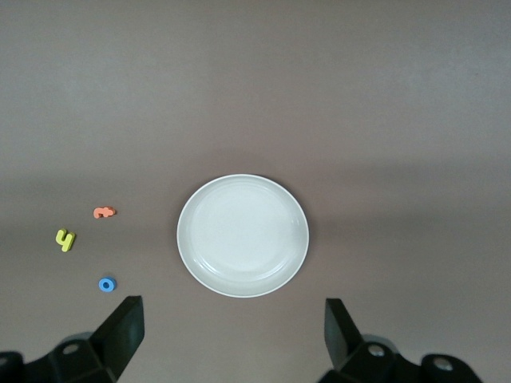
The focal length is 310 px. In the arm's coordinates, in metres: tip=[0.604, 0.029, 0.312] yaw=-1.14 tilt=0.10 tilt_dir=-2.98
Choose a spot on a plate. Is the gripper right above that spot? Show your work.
Plate: pixel (243, 229)
Spot straight below the gripper: (253, 189)
Offset right in the image ~ -0.015 m
Offset up in the image ~ -0.064 m
Image right, in the arm's axes = (cos(yaw), sin(yaw)) = (cos(-1.14), sin(-1.14)) = (0.418, -0.909)
Image up, in the arm's axes = (-sin(yaw), cos(yaw)) = (0.909, 0.418)
Move = offset right * image right + offset up * image up = -0.015 * (0.418, -0.909) + (-0.064) * (0.909, 0.418) = (-0.064, -0.013) m
New position = tip + move = (0.604, 0.029) + (-0.064, -0.013) = (0.540, 0.016) m
Distance to move = sqrt((-0.064)**2 + (-0.013)**2) = 0.065 m
Lined up (within 0.02 m)? 0.065 >= 0.02, so no
